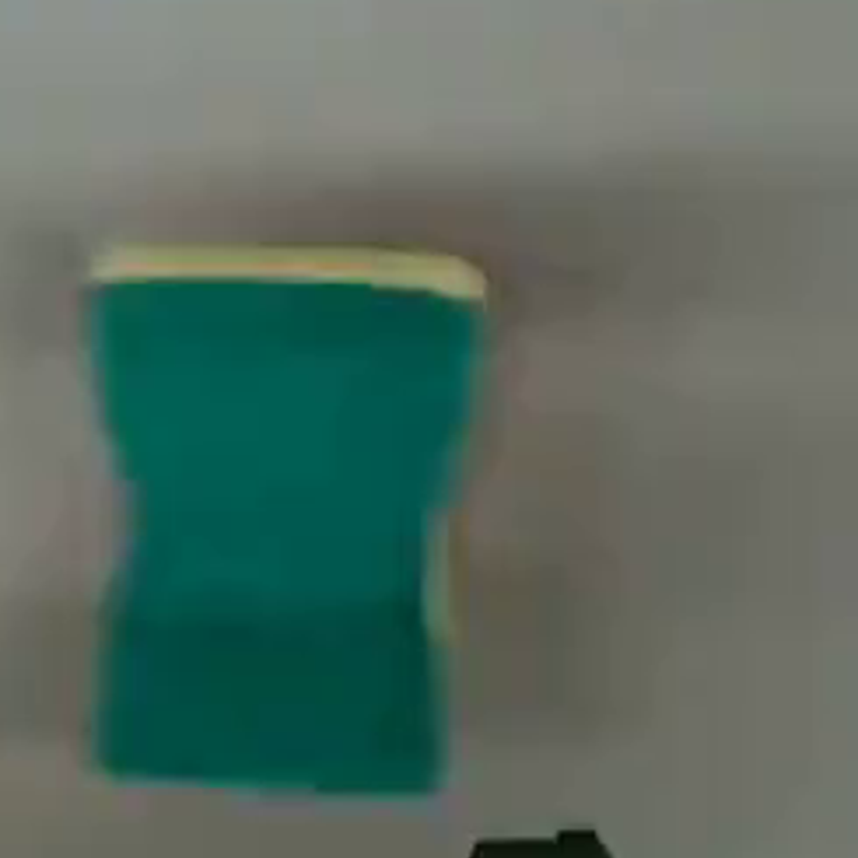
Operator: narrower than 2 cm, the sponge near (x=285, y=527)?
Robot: no
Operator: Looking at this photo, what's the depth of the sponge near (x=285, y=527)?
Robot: 25.1 cm
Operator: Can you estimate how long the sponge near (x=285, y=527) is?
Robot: 10.2 cm
